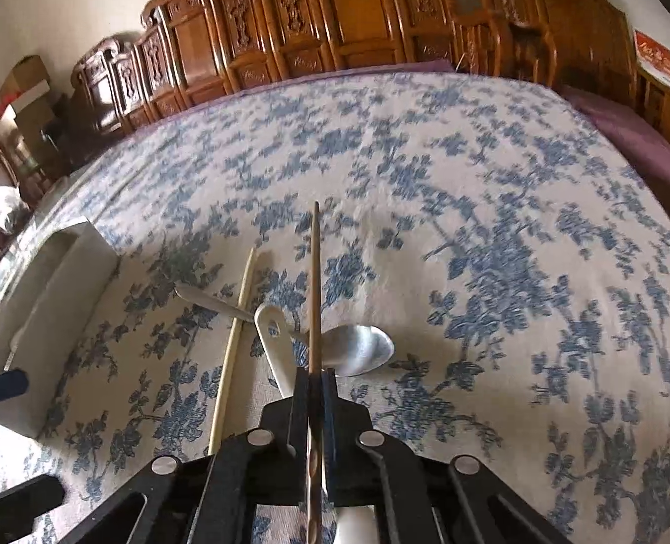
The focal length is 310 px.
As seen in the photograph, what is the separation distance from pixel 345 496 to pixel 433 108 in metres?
0.390

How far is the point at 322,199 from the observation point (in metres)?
0.234

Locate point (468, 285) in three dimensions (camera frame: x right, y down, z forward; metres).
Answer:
(0.074, 0.006, 0.159)

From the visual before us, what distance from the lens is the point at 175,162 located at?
380 millimetres

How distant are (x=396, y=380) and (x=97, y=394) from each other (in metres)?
0.200

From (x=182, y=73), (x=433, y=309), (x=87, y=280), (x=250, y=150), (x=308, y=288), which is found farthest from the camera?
(x=182, y=73)

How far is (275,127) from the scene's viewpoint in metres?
0.366

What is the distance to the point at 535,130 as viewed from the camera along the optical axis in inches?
10.66

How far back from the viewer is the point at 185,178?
0.328 m

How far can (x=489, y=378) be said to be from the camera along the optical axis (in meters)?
0.124

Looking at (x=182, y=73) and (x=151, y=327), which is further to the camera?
(x=182, y=73)

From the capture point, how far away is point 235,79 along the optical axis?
106.1 centimetres

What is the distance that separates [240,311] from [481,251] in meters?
0.149

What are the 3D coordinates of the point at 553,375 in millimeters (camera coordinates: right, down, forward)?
(109, 47, 116)

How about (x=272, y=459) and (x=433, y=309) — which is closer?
(x=272, y=459)

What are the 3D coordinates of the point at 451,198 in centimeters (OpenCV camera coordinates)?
(8.5, -5.5, 20.9)

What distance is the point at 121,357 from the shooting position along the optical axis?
0.171m

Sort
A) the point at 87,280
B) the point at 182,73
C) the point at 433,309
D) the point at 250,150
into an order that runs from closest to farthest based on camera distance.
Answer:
the point at 433,309
the point at 87,280
the point at 250,150
the point at 182,73

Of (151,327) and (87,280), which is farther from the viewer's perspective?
(87,280)

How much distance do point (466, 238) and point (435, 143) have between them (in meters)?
0.132

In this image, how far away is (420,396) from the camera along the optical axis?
0.126 metres

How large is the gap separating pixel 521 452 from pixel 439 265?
112 millimetres

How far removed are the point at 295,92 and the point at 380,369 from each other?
49.8 cm
